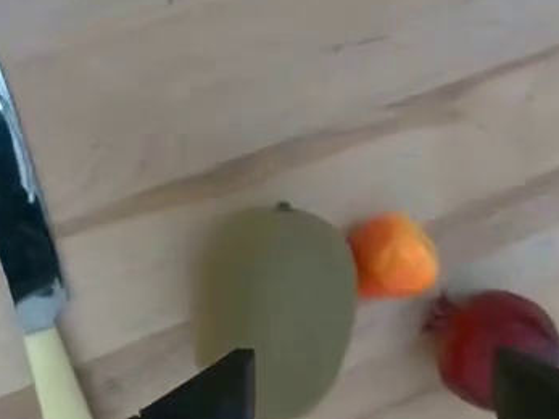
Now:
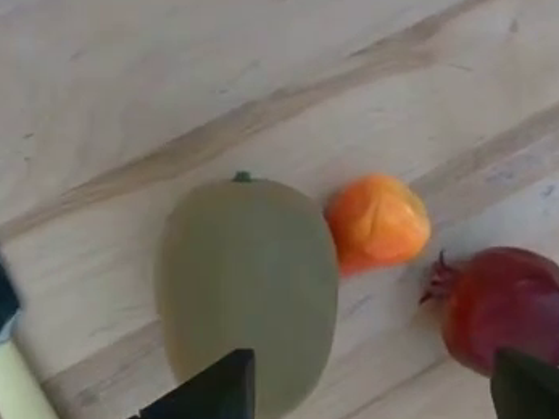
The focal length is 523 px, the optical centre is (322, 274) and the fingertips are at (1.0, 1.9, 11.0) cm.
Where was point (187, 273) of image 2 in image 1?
[229, 285]
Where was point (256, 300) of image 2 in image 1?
[288, 315]
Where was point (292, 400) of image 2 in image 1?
[305, 405]
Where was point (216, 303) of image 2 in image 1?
[253, 314]
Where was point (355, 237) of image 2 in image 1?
[374, 268]
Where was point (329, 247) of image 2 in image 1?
[351, 273]
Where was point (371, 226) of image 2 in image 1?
[389, 260]
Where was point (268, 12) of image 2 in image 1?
[317, 62]
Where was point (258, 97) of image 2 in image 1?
[303, 134]
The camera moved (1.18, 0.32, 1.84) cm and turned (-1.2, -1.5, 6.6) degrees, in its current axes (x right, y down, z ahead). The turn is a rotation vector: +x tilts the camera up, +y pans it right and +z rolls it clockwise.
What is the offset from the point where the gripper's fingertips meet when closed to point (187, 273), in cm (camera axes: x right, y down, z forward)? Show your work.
Match in image 1: (229, 285)
Lens distortion: small
Without the rotation = (229, 285) rotated by (1.2, 1.5, -6.6) degrees = (244, 284)
Parallax in x = 244 - 187 = 57 px
Pixels from centre = 244 - 322 = -78 px
Depth = (focal length * move right - pixels from centre * move ahead) / parallax = (523 * 1.18 - (-78) * 1.84) / 57 = (617.14 - (-143.52)) / 57 = 760.66 / 57 = 13.3 cm
Right of the camera = (x - centre x) * depth / focal length = (187 - 322) * 13.3 / 523 = -3.4 cm
Down from the camera = (y - centre y) * depth / focal length = (273 - 274) * 13.3 / 523 = 0.0 cm
Offset = (right, down, depth) - fingertips = (-3.4, 0.0, 13.3) - (1.0, 1.9, 11.0) = (-4.4, -1.9, 2.3) cm
If I closed now, would that point be between the fingertips? no
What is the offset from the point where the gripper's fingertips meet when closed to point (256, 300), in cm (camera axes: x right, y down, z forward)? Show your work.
Match in image 1: (288, 315)
Lens distortion: small
Without the rotation = (288, 315) rotated by (1.2, 1.5, -6.6) degrees = (306, 307)
Parallax in x = 306 - 256 = 50 px
Pixels from centre = 306 - 322 = -16 px
Depth = (focal length * move right - pixels from centre * move ahead) / parallax = (523 * 1.18 - (-16) * 1.84) / 50 = (617.14 - (-29.44)) / 50 = 646.58 / 50 = 12.9 cm
Right of the camera = (x - centre x) * depth / focal length = (256 - 322) * 12.9 / 523 = -1.6 cm
Down from the camera = (y - centre y) * depth / focal length = (300 - 274) * 12.9 / 523 = 0.6 cm
Offset = (right, down, depth) - fingertips = (-1.6, 0.6, 12.9) - (1.0, 1.9, 11.0) = (-2.6, -1.3, 1.9) cm
If I closed now, would that point be between the fingertips? no
